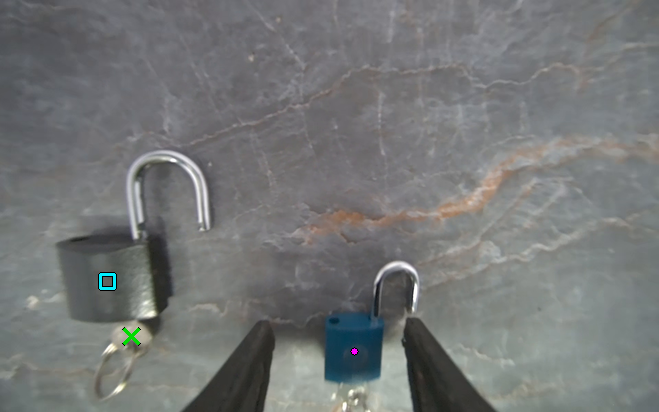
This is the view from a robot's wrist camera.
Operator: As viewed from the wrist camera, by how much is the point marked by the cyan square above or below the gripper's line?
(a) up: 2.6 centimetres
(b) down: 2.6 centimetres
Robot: (a) up: 2.6 centimetres
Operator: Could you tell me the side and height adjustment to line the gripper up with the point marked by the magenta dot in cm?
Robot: right: 0.9 centimetres, then down: 0.5 centimetres
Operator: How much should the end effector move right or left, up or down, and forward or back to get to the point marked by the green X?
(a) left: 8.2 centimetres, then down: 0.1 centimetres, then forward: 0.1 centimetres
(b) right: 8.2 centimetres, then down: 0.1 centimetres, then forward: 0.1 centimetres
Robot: (a) left: 8.2 centimetres, then down: 0.1 centimetres, then forward: 0.1 centimetres
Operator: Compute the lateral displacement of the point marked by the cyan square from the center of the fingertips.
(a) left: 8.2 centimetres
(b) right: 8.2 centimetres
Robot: (a) left: 8.2 centimetres
